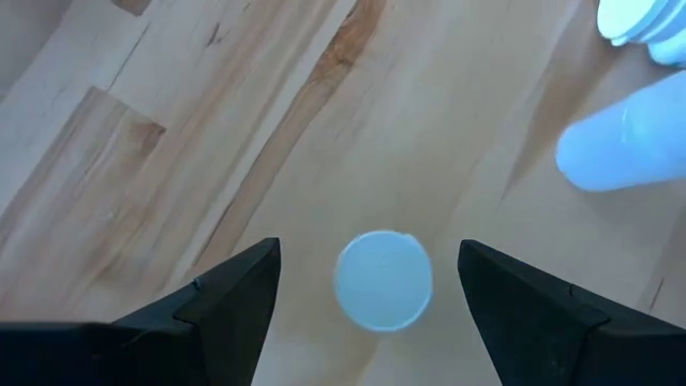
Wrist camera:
Query: If a robot correctly reported which side of the white cap at 384,278 the slim white bottle at 623,146 is on, what did it report, left or right?
Result: Right.
Query: If I stand where the camera is, which way do I move my hand to go from the white cap at 384,278 to the slim white bottle at 623,146, left or right?
Result: Right.
